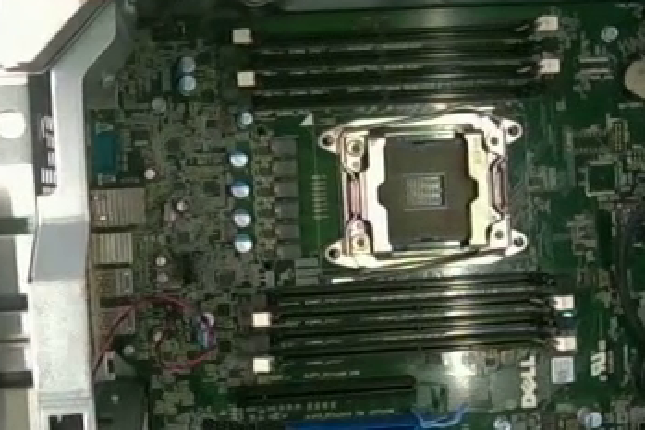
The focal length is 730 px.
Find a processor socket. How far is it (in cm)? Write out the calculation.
Pixel: (424, 189)
Opposite edges: (343, 194), (507, 186)
Size in pixels = √((507 − 343)² + (194 − 186)²) = 164 px
Real size ≈ 8.3 cm
Depth = focal length × real size ÷ size in pixels = 730 × 8.3 ÷ 164 = 36.9 cm
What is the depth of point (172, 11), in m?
0.34
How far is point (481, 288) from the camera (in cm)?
36.4
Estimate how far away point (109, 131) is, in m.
0.35
